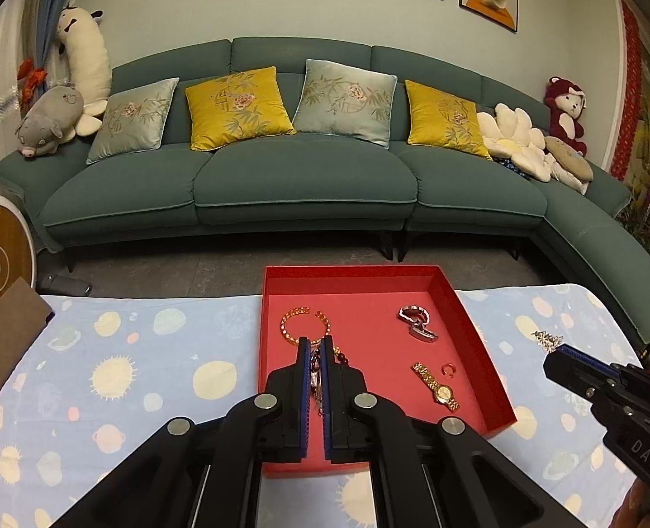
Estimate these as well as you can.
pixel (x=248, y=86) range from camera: 38.7in
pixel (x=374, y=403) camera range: 3.0in
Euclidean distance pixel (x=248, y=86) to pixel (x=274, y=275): 40.5in
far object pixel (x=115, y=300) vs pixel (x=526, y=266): Pixel (x=526, y=266)
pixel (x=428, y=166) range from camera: 36.4in
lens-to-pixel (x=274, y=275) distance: 13.8in
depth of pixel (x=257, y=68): 43.0in
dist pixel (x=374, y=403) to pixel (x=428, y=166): 39.5in
